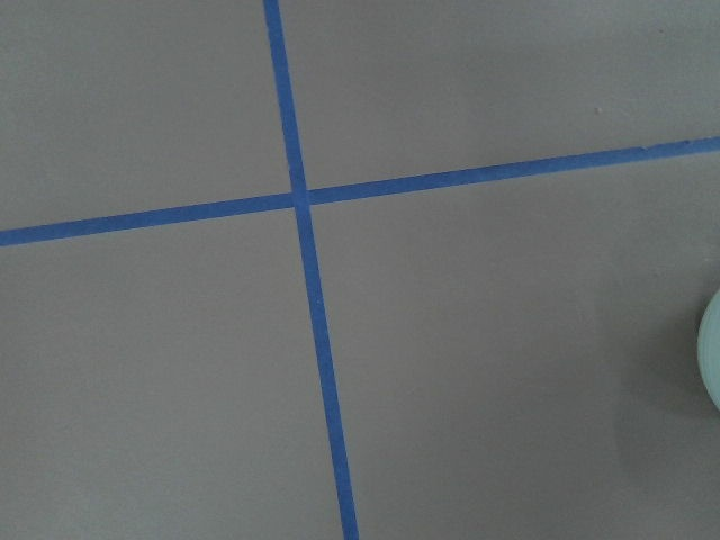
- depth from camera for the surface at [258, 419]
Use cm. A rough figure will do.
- 36 cm
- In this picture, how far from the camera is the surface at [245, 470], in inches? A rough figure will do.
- 14 in
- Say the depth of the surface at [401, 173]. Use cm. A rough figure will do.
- 35 cm
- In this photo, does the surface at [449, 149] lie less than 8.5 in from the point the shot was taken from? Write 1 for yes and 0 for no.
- 0
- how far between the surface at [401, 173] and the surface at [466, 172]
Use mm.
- 45 mm
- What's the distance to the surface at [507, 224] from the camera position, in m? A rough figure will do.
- 0.36 m
